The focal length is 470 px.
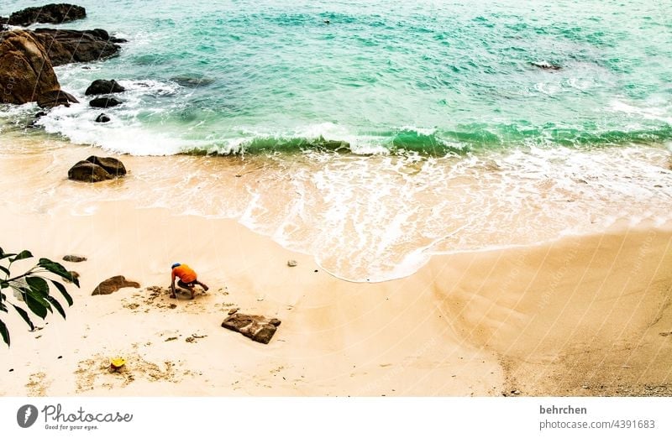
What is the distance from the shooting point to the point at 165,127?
15.6m

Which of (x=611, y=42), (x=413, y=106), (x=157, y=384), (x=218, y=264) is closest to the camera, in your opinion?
(x=157, y=384)

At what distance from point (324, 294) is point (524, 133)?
387 inches

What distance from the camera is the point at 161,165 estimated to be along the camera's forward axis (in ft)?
43.2

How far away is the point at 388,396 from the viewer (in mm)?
5996

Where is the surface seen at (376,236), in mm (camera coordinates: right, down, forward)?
(834, 353, 9617)

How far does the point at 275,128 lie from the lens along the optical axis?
15234mm

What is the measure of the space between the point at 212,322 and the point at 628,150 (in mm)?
12482

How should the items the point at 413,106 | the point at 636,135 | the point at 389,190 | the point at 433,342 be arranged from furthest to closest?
the point at 413,106 → the point at 636,135 → the point at 389,190 → the point at 433,342

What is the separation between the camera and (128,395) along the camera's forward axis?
560 centimetres

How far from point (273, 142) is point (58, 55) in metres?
14.0

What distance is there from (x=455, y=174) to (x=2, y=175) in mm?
11805

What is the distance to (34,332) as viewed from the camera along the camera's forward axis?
6.73 metres

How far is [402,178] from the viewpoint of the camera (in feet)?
40.0

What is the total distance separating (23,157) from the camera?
13.3 metres

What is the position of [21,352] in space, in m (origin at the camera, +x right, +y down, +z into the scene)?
(-4.19, 1.79, 6.26)

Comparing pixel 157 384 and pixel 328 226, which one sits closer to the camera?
pixel 157 384

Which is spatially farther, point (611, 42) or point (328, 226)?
point (611, 42)

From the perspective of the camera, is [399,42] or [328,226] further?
[399,42]

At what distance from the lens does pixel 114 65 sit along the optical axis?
2183 centimetres

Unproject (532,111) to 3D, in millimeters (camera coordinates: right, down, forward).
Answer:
(6787, -3735, 16250)

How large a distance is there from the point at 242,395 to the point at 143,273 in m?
3.79

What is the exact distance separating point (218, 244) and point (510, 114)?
11325 mm
